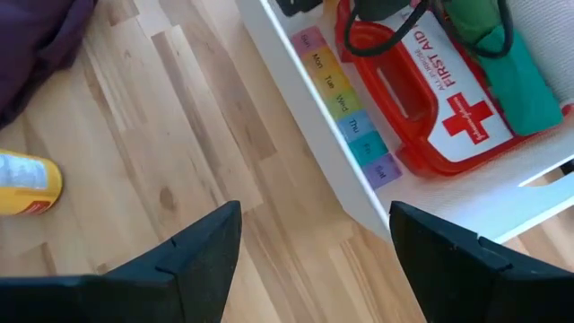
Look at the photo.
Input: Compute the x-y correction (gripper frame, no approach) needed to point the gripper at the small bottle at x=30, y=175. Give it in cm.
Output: 30.7 centimetres to the left, 7.5 centimetres down
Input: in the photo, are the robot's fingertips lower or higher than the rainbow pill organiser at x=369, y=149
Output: lower
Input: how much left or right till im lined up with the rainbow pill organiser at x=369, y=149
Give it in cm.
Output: 8.3 centimetres to the right
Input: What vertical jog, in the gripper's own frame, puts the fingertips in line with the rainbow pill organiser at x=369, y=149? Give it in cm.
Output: 5.9 centimetres down
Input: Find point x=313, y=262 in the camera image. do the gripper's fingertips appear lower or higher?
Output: higher
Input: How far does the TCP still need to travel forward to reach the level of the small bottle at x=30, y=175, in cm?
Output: 20.2 centimetres
